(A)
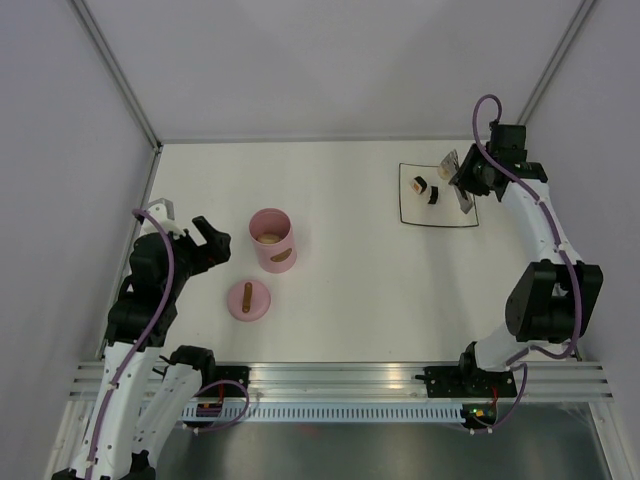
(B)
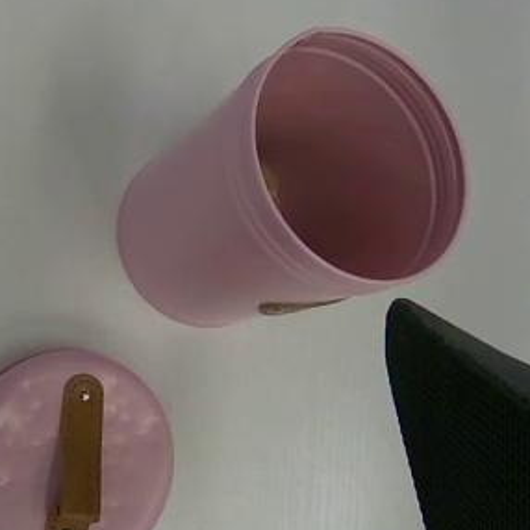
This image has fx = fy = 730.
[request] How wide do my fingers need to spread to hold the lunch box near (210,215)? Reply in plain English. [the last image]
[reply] That'd be about 9.6 centimetres.
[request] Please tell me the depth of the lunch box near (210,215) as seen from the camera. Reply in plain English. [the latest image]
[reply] Estimated at 30.5 centimetres.
